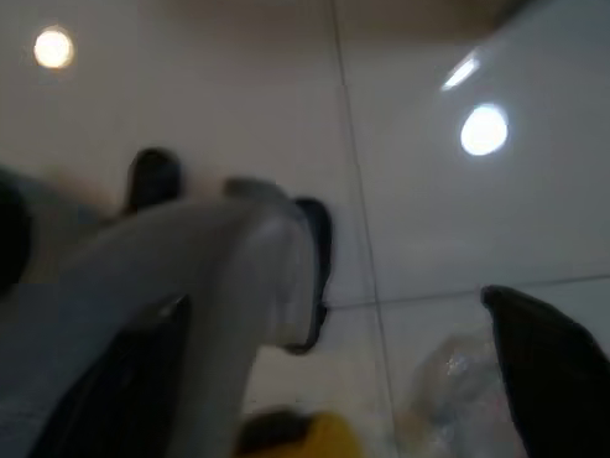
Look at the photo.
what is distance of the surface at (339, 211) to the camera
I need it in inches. 24.0 inches
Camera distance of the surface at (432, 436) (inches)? 24.6 inches
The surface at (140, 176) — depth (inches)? 24.1 inches
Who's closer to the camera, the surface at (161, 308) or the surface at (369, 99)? the surface at (161, 308)
